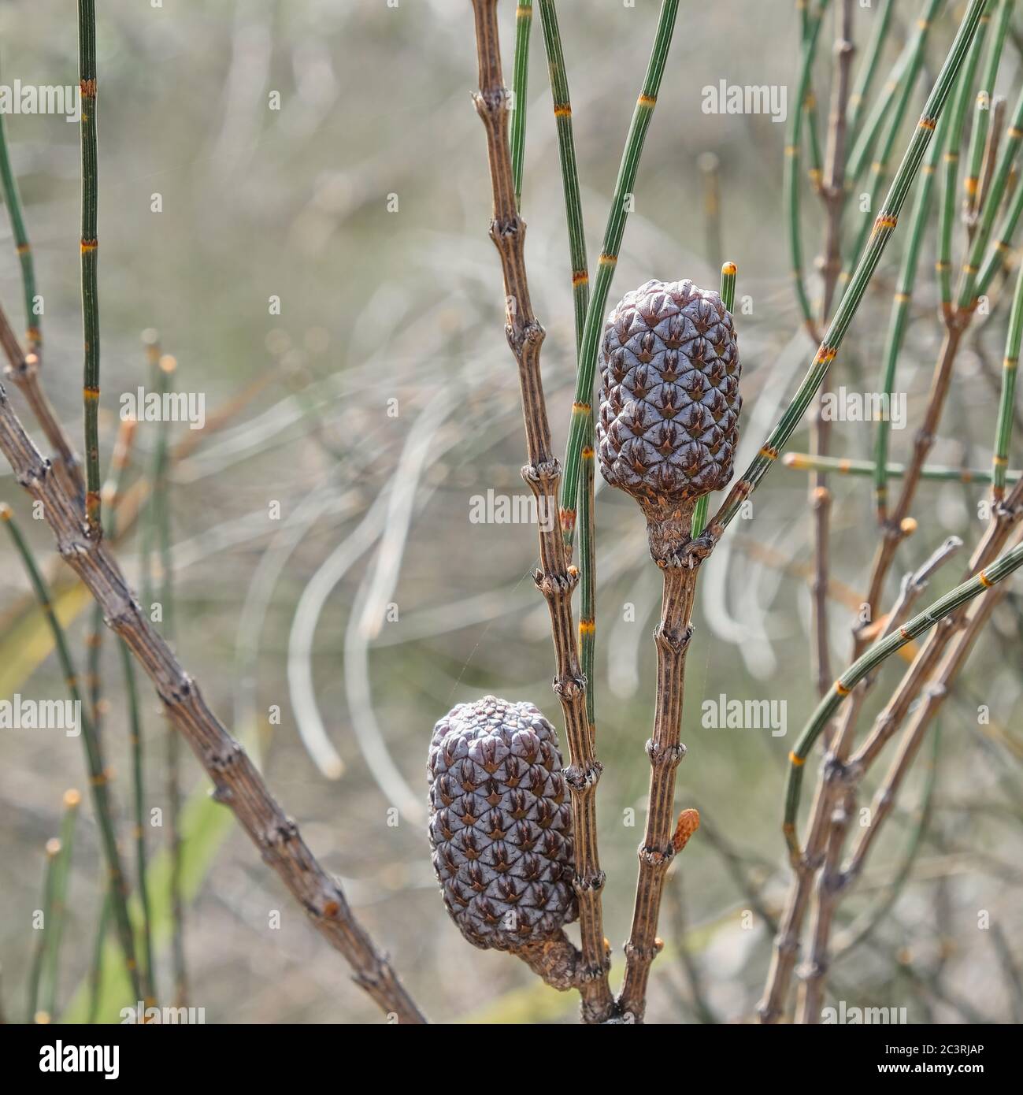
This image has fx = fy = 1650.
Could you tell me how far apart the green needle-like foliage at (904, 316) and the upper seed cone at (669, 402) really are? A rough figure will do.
6 cm
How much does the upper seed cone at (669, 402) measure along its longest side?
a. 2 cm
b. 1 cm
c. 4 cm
a
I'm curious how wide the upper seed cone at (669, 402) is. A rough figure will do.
1 cm
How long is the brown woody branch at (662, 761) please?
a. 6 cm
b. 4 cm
b
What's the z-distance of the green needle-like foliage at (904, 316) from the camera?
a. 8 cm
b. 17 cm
b
